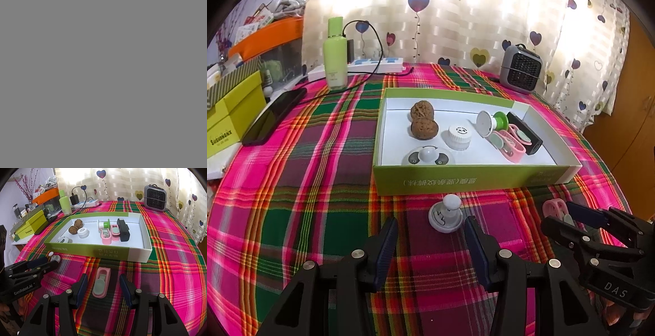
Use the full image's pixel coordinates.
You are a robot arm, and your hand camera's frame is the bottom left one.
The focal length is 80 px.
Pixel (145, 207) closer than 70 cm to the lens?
yep

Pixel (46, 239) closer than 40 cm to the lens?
yep

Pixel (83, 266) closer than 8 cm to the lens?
nope

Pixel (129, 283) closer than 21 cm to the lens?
yep

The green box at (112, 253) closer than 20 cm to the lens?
yep

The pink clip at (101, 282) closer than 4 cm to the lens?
nope

